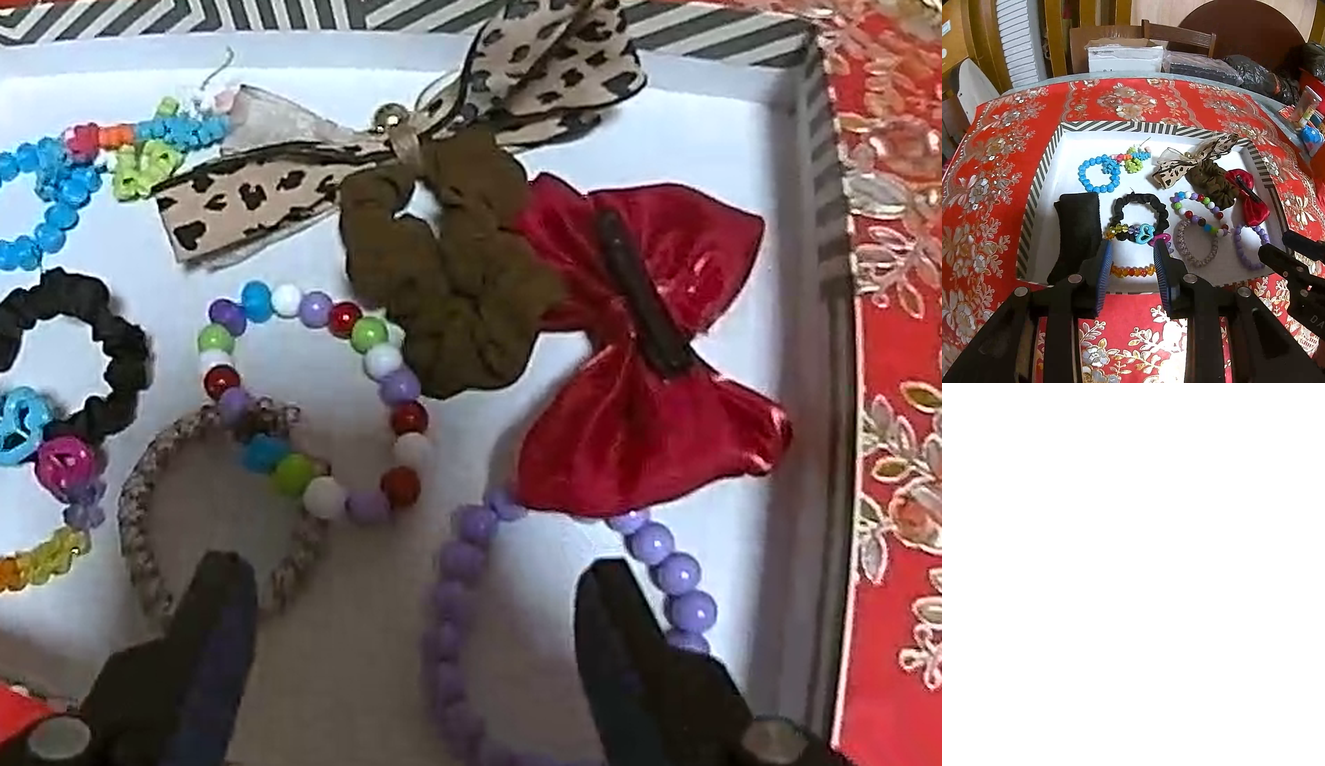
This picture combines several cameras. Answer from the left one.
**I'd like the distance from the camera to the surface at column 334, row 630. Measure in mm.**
184 millimetres from the camera.

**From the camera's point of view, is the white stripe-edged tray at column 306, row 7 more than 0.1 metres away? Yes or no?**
Yes.

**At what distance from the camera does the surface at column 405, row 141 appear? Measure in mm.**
Approximately 237 millimetres.

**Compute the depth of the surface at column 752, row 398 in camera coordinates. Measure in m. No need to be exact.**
The depth is 0.19 metres.

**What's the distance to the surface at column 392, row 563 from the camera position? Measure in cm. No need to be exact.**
It's 19 centimetres away.

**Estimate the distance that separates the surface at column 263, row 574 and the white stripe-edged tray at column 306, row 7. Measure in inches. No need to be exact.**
Estimated: 7 inches.

